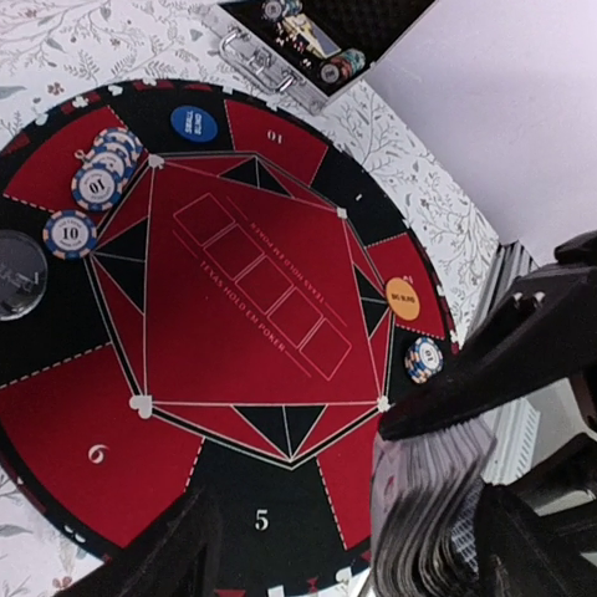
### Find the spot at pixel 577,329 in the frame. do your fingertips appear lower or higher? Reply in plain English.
In the frame, the fingertips appear lower than the spot at pixel 577,329.

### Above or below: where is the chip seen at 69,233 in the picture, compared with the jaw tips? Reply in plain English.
In the picture, the chip seen at 69,233 is above the jaw tips.

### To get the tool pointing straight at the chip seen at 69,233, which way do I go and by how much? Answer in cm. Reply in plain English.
Move the gripper 19.3 centimeters to the left and 1.7 centimeters up.

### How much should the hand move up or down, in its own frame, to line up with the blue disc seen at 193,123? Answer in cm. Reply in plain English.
The up/down offset of the blue disc seen at 193,123 from the tool axis, in the tool frame, is 7.6 centimeters up.

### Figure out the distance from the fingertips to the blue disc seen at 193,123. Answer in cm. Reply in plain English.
I'd put it at 37.6 centimeters.

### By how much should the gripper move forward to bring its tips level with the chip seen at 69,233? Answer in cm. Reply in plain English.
18.0 centimeters more.

